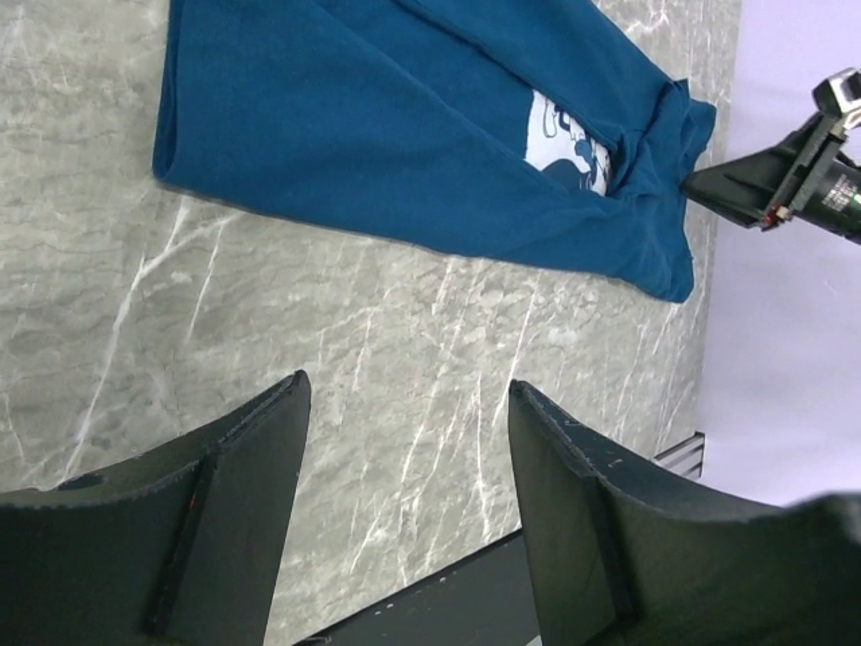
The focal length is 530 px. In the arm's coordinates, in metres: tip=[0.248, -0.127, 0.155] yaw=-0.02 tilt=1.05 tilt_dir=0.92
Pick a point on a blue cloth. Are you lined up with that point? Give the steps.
Blue cloth: at (369, 117)
Where the gripper would land if lowered straight down: (200, 339)
Offset right in the image: about 0.095 m
Offset up in the image: about 0.120 m
Image right, in the arm's axes = (cos(yaw), sin(yaw)) = (cos(-0.02), sin(-0.02)) = (1.000, -0.020)
Image up, in the arm's axes = (-sin(yaw), cos(yaw)) = (0.020, 1.000)
Move = offset right * image right + offset up * image up = 0.095 * (1.000, -0.020) + 0.120 * (0.020, 1.000) = (0.097, 0.118) m
New position = tip + move = (0.248, -0.127) + (0.097, 0.118) = (0.345, -0.009) m
Length of the move = sqrt(0.097^2 + 0.118^2) = 0.153 m
Lined up (within 0.02 m)? 0.153 >= 0.02, so no
